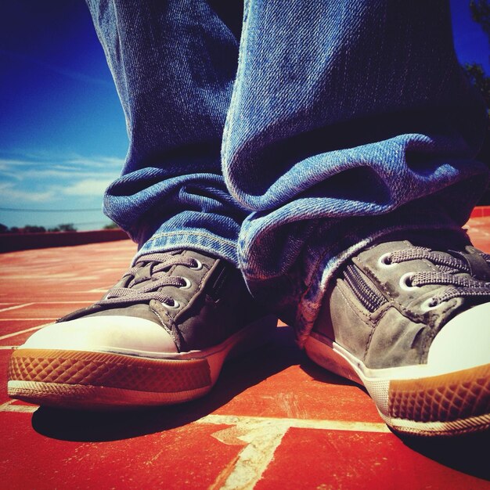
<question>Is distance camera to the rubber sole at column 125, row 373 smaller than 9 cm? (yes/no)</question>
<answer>no</answer>
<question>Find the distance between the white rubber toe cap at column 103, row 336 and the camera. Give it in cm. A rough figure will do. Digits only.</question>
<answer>23</answer>
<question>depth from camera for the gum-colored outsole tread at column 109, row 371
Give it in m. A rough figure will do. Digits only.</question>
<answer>0.22</answer>
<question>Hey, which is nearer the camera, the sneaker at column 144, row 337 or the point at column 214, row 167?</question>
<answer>sneaker at column 144, row 337</answer>
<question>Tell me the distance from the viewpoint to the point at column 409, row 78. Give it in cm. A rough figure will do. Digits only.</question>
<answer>25</answer>
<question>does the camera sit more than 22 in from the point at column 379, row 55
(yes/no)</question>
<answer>no</answer>
